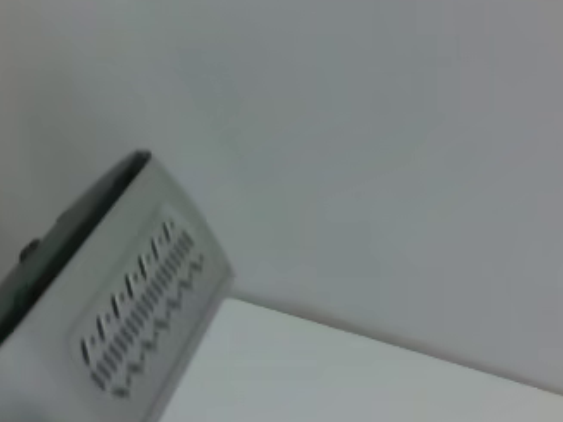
The depth of point (154, 140) is 68.0 cm.
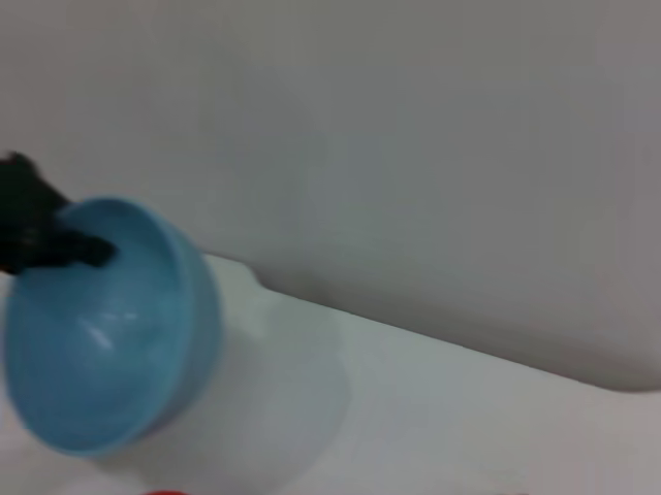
The depth of point (303, 172) is 49.2 cm.
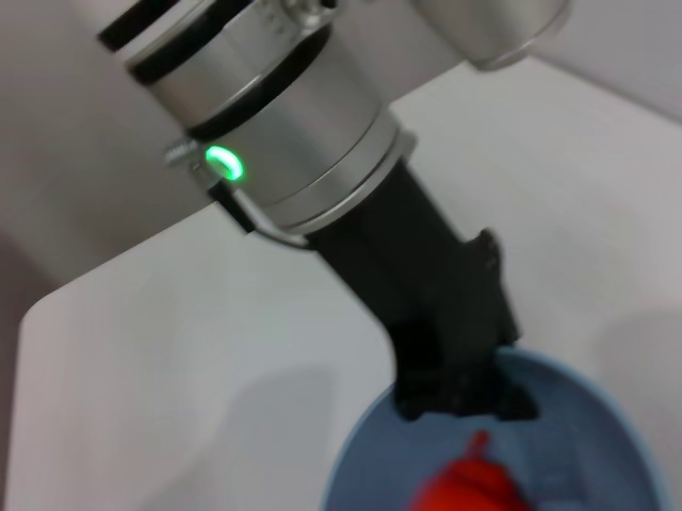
The depth of point (216, 401) is 48.1 cm.
